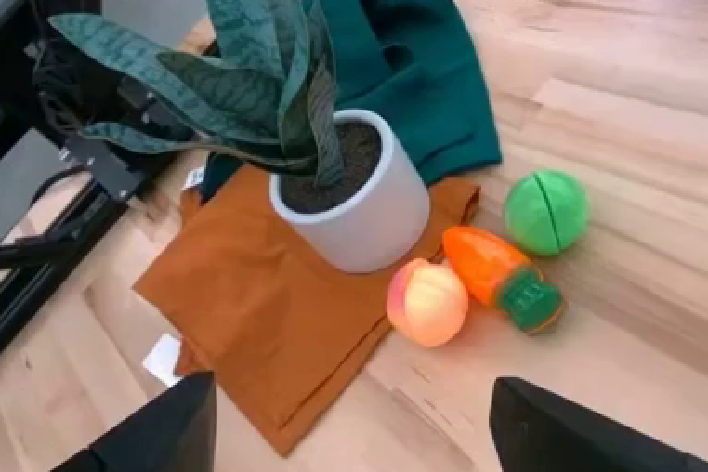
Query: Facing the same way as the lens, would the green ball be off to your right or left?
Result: Right.
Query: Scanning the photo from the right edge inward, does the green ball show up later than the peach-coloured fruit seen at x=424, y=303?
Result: No.
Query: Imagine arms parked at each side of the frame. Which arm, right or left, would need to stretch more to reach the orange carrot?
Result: Left.
